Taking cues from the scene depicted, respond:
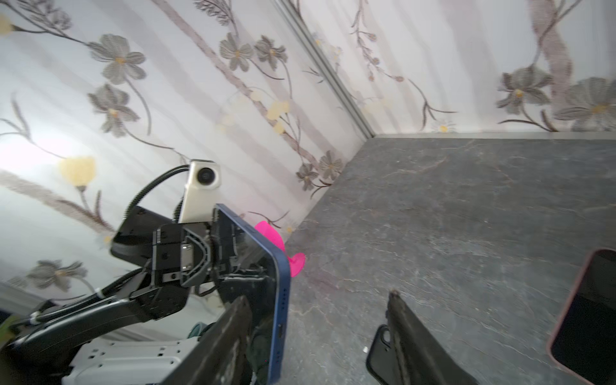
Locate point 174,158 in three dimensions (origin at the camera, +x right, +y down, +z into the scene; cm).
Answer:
(-42.3, -7.1, 64.7)

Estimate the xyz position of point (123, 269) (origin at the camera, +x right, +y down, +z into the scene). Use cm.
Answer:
(-56.9, 23.3, 64.1)

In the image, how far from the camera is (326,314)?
1.616 feet

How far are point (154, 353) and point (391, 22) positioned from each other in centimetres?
82.6

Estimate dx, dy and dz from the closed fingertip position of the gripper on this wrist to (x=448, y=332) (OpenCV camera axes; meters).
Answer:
(0.201, 0.160, 0.235)

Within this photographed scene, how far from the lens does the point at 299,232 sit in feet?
2.55

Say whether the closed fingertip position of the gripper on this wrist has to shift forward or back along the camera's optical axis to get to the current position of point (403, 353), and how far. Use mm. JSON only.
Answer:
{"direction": "back", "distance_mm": 17}

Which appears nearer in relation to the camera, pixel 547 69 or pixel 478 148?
pixel 547 69

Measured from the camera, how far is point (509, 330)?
0.949ft

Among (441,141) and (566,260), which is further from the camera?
(441,141)

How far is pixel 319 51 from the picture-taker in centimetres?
75.7

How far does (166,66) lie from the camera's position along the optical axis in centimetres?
59.9

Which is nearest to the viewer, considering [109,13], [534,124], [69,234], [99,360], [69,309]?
[69,309]

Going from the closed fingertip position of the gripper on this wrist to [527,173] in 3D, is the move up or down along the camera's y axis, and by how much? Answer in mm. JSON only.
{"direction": "up", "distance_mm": 70}

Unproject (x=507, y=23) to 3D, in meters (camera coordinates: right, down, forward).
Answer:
(0.331, -0.262, 0.376)

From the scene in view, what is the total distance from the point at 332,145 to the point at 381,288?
0.55 meters

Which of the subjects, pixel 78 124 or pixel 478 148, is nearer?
pixel 478 148

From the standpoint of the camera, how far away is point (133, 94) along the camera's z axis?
1.906 ft

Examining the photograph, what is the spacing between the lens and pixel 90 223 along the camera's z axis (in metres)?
0.59

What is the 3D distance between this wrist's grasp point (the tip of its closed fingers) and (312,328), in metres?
0.47

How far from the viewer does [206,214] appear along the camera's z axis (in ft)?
0.94

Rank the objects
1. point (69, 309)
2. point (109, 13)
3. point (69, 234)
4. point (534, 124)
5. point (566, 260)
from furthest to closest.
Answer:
point (69, 234) → point (109, 13) → point (534, 124) → point (69, 309) → point (566, 260)

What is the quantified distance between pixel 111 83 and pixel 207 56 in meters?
0.25

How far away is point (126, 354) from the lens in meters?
0.40

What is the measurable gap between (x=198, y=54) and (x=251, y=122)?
0.738ft

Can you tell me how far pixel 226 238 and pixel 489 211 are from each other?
17.57 inches

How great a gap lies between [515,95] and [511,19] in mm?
142
